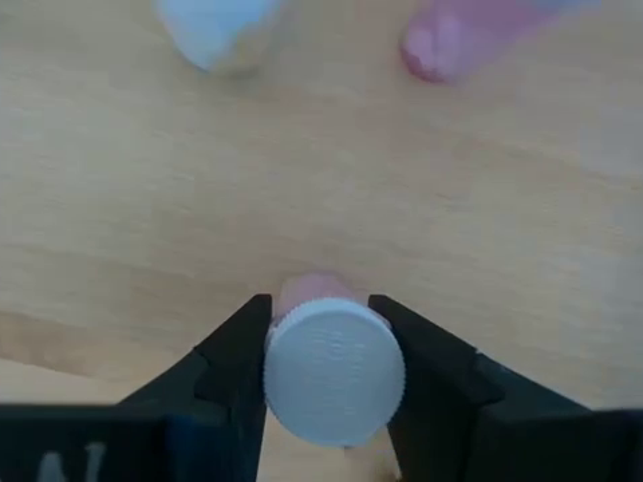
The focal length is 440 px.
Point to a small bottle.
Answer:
(335,371)

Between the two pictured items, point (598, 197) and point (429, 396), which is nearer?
point (429, 396)

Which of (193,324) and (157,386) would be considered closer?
(157,386)

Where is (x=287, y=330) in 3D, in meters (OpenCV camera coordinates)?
(-0.006, 0.016, 0.076)

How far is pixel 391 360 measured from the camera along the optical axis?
0.08 m

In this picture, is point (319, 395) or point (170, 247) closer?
point (319, 395)

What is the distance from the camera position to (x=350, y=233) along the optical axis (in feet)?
0.47

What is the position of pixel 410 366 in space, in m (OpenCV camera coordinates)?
(0.016, 0.023, 0.081)

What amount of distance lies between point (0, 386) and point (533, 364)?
18.1 cm

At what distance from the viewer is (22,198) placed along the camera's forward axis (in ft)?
0.42

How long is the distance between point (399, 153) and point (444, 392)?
9.1 centimetres

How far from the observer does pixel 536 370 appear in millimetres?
158

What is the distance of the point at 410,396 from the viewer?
0.08 m

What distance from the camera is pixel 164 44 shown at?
0.13 meters

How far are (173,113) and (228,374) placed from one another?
97mm

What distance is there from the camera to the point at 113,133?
130 mm

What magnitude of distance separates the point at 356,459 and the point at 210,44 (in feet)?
0.47

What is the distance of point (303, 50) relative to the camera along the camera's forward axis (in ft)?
0.45
